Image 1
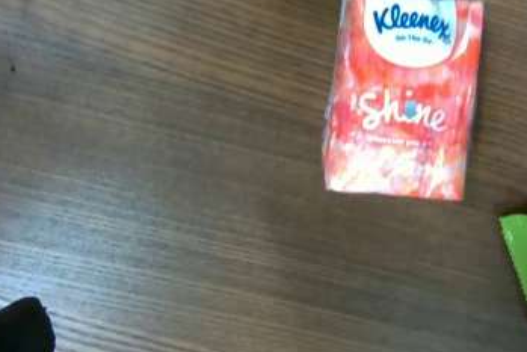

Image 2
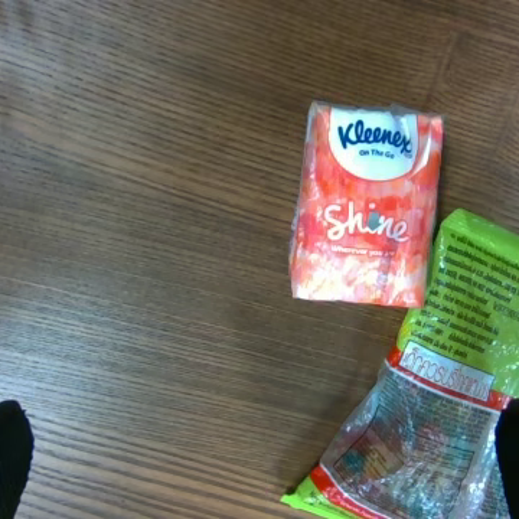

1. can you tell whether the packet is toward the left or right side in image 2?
right
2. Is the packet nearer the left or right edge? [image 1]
right
